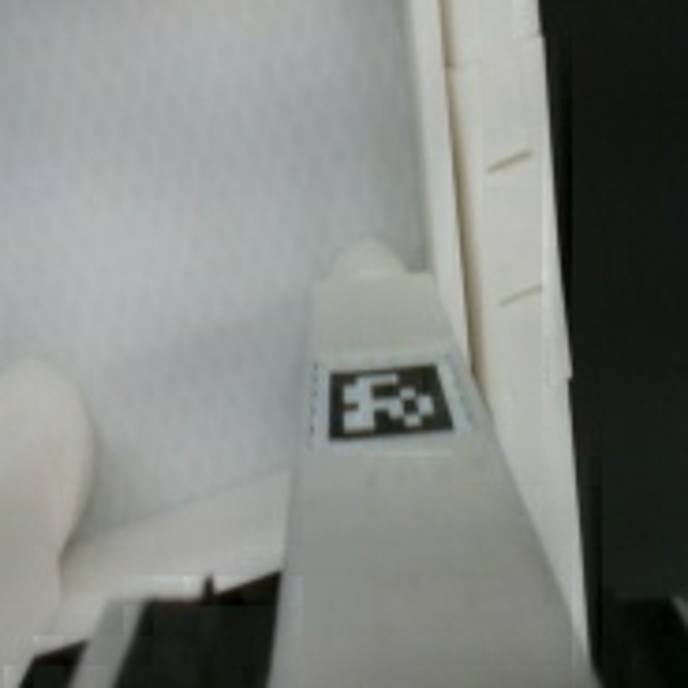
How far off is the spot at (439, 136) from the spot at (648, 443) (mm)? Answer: 99 millimeters
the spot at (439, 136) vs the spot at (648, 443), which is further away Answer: the spot at (648, 443)
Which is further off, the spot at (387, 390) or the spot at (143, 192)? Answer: the spot at (143, 192)
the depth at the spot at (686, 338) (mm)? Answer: 184 millimeters
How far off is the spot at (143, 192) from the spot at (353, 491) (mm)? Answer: 114 millimeters
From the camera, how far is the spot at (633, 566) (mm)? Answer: 196 millimeters
